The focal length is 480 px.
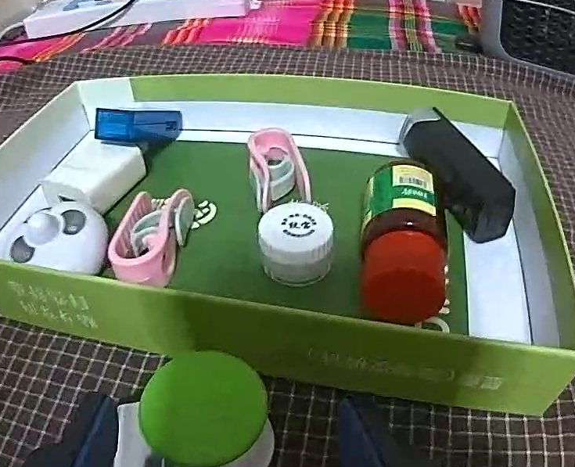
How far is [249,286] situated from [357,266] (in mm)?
41

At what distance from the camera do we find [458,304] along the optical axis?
0.541ft

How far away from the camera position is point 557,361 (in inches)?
4.40

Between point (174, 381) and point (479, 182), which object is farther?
point (479, 182)

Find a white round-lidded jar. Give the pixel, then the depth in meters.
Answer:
[295, 235], 0.166 meters

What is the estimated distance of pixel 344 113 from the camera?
9.25 inches

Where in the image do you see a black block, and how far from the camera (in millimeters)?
[461, 184], 179 millimeters

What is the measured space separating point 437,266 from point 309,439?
0.07m

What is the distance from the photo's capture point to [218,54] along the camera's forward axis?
0.34 m

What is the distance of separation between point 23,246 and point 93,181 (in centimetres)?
4.3

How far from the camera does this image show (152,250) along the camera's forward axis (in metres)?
0.16

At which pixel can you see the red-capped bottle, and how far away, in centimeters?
[407,242], 14.8 centimeters

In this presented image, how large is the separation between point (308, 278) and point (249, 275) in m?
0.02

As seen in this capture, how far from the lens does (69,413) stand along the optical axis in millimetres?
137

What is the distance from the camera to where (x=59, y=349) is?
0.509 feet

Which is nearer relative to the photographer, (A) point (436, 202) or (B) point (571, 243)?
(A) point (436, 202)

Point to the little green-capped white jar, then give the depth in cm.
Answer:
(207, 430), 10.7 cm

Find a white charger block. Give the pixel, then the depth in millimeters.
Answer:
[106,176], 198 millimeters

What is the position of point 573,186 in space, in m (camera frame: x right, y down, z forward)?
(0.152, -0.028, 0.222)

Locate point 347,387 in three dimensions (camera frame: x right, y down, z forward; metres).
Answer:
(0.019, 0.046, 0.139)

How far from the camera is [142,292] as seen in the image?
0.13 meters

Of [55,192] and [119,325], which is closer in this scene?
[119,325]

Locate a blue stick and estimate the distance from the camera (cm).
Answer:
(141, 125), 21.6 cm
